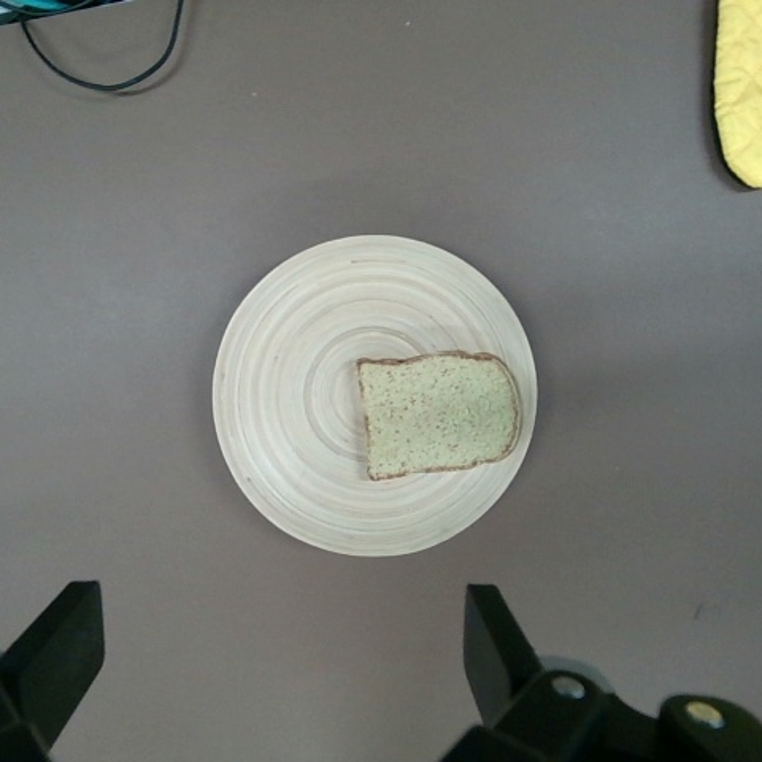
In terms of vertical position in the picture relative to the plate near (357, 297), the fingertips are further down.
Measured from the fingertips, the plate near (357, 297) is 17.6 inches away.
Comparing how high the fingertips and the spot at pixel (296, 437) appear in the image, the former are lower.
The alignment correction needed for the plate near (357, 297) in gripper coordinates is 1.7 inches right and 4.3 inches up.
